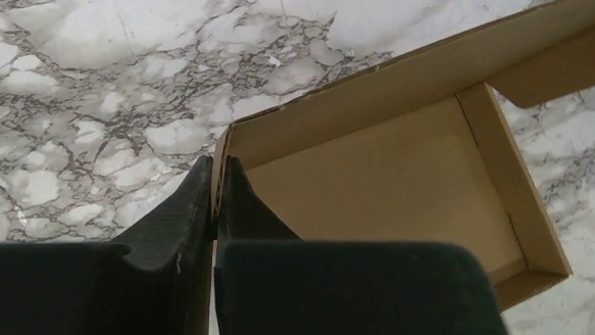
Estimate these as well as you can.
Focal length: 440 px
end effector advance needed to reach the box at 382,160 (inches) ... 3.1
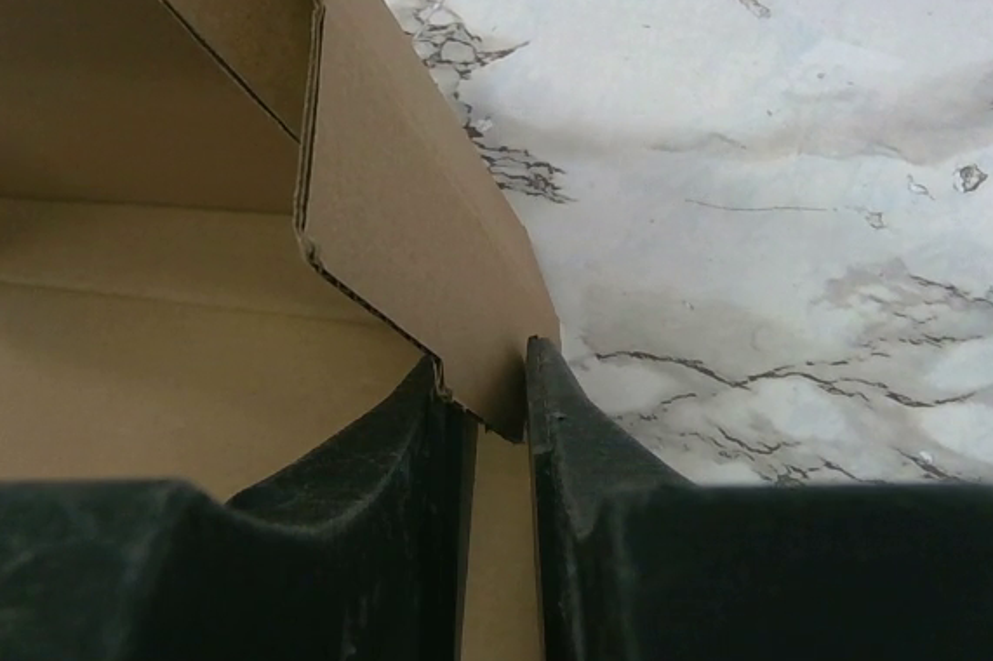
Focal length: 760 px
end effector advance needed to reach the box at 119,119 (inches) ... 1.9
